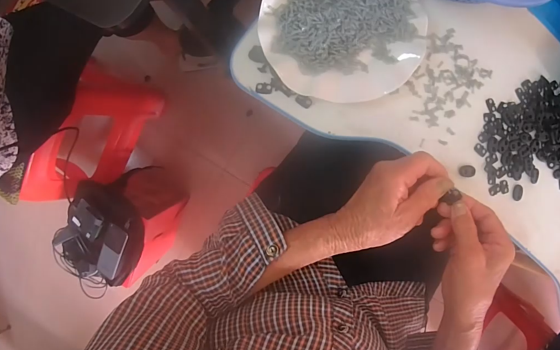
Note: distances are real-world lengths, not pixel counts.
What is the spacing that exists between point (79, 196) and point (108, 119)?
33.8 centimetres

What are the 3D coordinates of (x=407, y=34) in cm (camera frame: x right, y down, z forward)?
(14.1, -17.2, 35.6)

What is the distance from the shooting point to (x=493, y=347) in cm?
105.6

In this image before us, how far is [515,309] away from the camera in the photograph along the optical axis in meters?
0.896

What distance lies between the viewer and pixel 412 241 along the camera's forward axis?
431 mm

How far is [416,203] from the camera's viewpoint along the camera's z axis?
1.014 feet

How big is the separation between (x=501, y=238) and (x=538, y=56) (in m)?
0.296

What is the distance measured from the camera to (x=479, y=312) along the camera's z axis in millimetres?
277

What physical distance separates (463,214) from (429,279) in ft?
0.514

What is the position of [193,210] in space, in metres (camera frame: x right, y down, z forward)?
(-0.285, 0.107, 1.086)

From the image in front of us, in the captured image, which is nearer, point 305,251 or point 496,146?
point 305,251

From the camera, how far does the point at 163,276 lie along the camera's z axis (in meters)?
0.345

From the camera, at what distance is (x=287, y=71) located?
0.364m

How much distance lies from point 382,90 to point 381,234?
6.37 inches

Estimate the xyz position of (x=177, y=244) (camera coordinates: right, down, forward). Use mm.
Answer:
(-346, 218, 1083)

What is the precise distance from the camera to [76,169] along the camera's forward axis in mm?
937

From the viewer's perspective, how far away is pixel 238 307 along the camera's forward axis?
36.0cm

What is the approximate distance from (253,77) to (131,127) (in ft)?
2.256

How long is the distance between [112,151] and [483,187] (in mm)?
904
